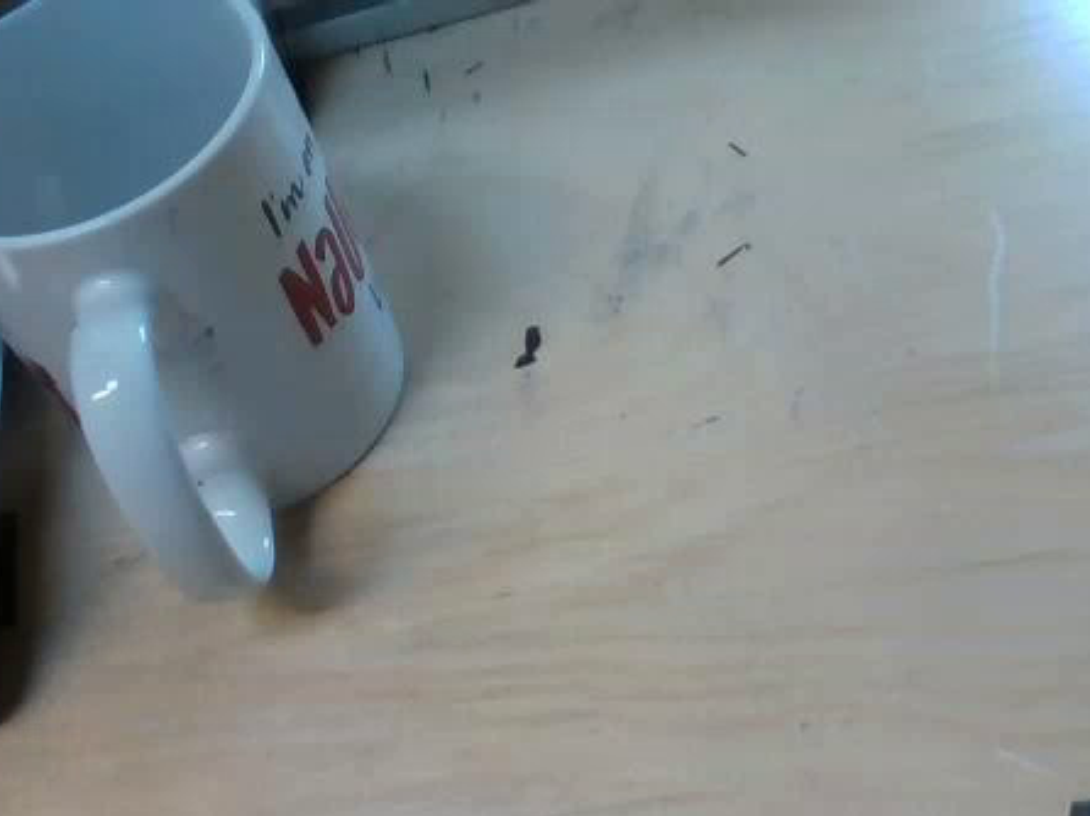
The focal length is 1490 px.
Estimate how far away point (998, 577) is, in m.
0.30
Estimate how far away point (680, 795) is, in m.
0.29
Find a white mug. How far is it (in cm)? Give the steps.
Position in the image: (145, 269)
Endpoints: (38, 368), (323, 162)
Size in the image = √((323 − 38)² + (368 − 162)²) = 352 px
Real size ≈ 7.4 cm
Distance = focal length × real size / size in the image = 1490 × 7.4 / 352 = 31.3 cm
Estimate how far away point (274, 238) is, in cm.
30.5
